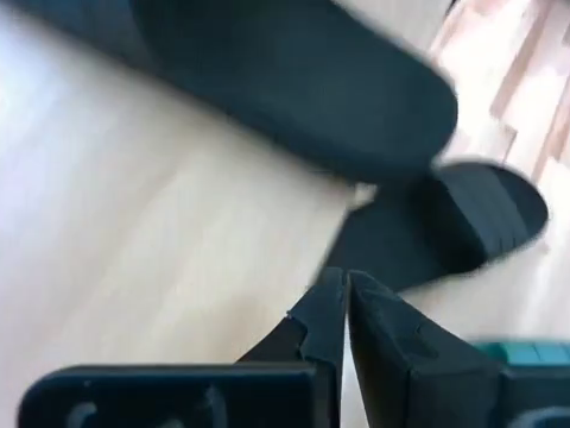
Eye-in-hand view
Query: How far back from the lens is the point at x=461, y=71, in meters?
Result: 0.424
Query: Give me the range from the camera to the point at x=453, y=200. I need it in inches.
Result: 11.6
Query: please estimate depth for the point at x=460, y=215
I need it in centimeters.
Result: 29.1
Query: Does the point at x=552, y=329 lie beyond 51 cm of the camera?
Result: no
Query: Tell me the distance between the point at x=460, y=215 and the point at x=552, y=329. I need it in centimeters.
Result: 16.1
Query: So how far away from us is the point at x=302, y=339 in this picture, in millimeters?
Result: 65
